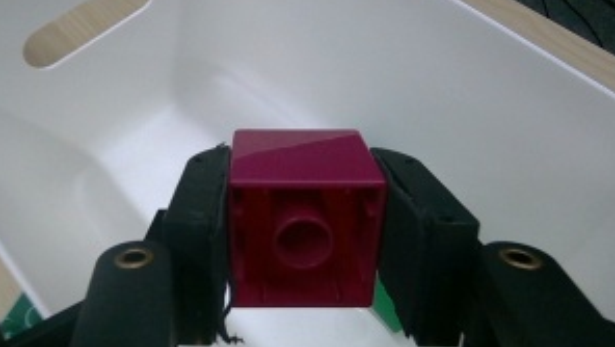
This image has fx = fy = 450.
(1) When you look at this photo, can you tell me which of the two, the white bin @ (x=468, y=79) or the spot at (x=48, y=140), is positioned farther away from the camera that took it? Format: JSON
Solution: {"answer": "spot at (x=48, y=140)"}
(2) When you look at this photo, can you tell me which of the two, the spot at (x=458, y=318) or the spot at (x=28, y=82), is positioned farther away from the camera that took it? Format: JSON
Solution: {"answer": "spot at (x=28, y=82)"}
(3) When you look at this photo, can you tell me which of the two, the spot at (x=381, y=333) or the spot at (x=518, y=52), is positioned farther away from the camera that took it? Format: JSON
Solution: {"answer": "spot at (x=381, y=333)"}
